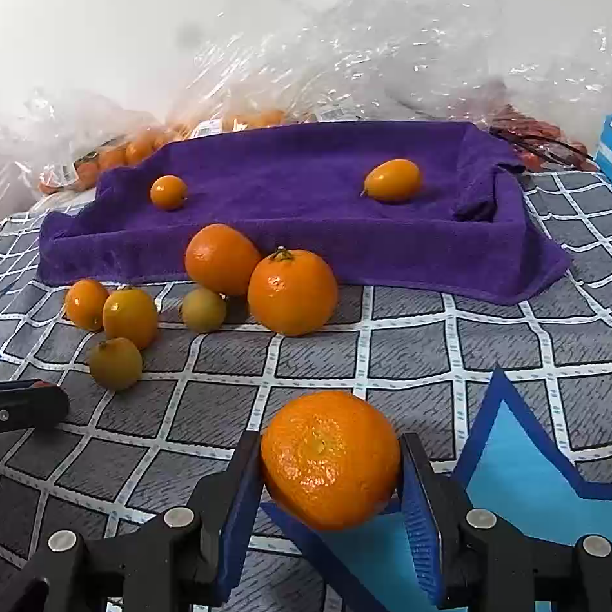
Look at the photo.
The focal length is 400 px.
Suppose the blue star at (514, 472) is dragged straight away from the large orange at (331, 454). Which way does it move in the camera's view, right or left? right
After swapping the blue star at (514, 472) with the large orange at (331, 454), is the blue star at (514, 472) on the left or right side of the large orange at (331, 454), as seen by the camera? left
